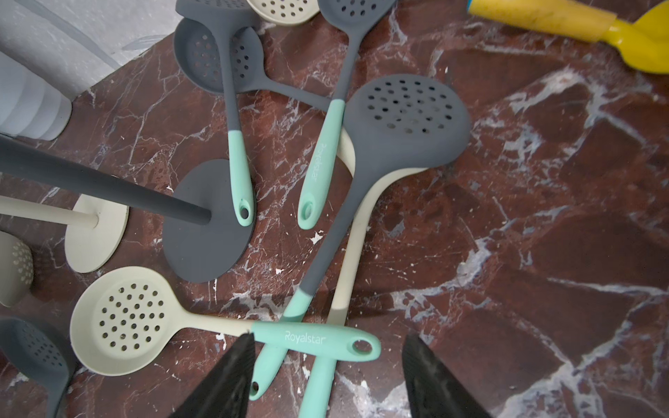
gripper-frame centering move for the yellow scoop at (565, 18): Right by 7 inches; up by 5 inches.
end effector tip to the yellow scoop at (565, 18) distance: 11 inches.
